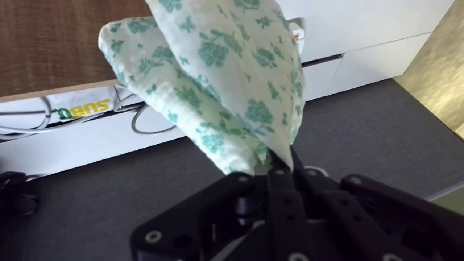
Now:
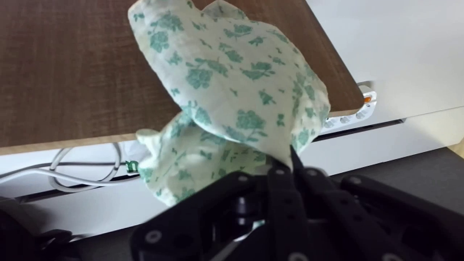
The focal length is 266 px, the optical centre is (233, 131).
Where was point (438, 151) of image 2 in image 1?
[382, 82]
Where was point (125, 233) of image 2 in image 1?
[77, 172]
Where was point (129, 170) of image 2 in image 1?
[61, 117]
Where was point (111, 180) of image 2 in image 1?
[46, 127]
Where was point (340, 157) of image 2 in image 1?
hidden
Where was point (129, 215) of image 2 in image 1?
[77, 156]
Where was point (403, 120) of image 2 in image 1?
[342, 55]
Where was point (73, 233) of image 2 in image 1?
[27, 174]
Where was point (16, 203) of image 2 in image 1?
out of view
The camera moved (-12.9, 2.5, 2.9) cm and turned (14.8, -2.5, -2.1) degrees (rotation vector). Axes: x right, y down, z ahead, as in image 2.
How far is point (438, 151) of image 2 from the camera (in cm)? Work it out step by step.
In image 1: (382, 82)
Lens distortion: small
Without the rotation = (382, 82) rotated by (-14.8, 2.5, 2.1) degrees = (396, 157)
Shift in x = 396 − 438 = -42 px
Pixels from centre = 396 − 233 = 163 px
Depth = (focal length × move right − pixels from centre × move ahead) ÷ shift = (266 × (-12.9) − 163 × 2.9) ÷ (-42) = (-3431.4 − 472.7) ÷ (-42) = -3904.1 ÷ (-42) = 93.0 cm
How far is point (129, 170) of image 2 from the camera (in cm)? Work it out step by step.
In image 1: (61, 117)
Lens distortion: small
Without the rotation = (61, 117) rotated by (-14.8, 2.5, 2.1) degrees = (74, 180)
Shift in x = 74 − 129 = -55 px
Pixels from centre = 74 − 233 = -159 px
Depth = (focal length × move right − pixels from centre × move ahead) ÷ shift = (266 × (-12.9) − (-159) × 2.9) ÷ (-55) = (-3431.4 − (-461.1)) ÷ (-55) = -2970.3 ÷ (-55) = 54.0 cm
